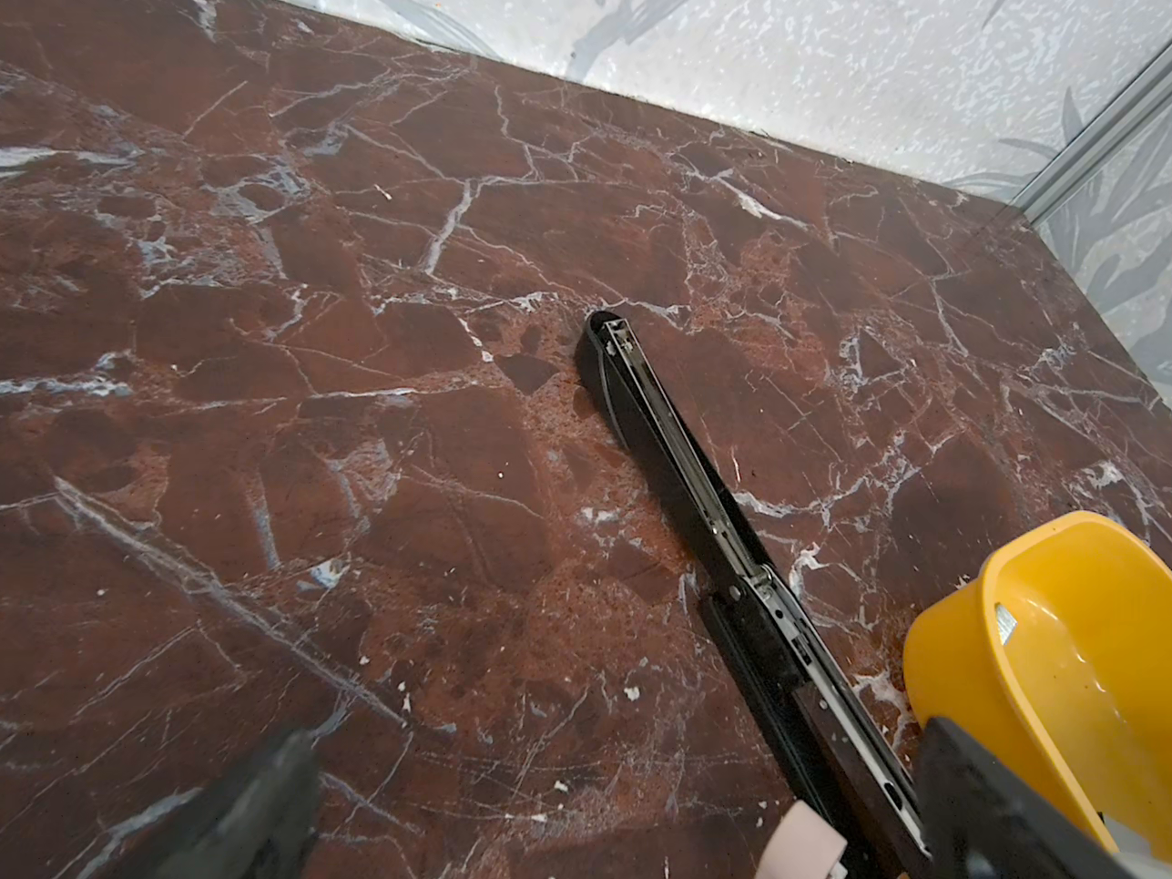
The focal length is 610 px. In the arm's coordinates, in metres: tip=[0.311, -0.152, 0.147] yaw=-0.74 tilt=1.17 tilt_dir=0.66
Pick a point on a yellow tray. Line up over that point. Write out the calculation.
Yellow tray: at (1075, 660)
Where the gripper would land: (442, 851)
Offset right in the image: about 0.338 m
Offset up in the image: about 0.091 m
Image right, in the arm's axes = (cos(yaw), sin(yaw)) = (cos(-0.74), sin(-0.74)) = (0.738, -0.674)
Image up, in the arm's axes = (-sin(yaw), cos(yaw)) = (0.674, 0.738)
Move = offset right * image right + offset up * image up = 0.338 * (0.738, -0.674) + 0.091 * (0.674, 0.738) = (0.311, -0.161) m
Target = tip + move = (0.311, -0.152) + (0.311, -0.161) = (0.622, -0.313) m
Length of the move = sqrt(0.311^2 + (-0.161)^2) = 0.350 m
Lined up before the move (within 0.02 m)? 0.350 >= 0.02, so no
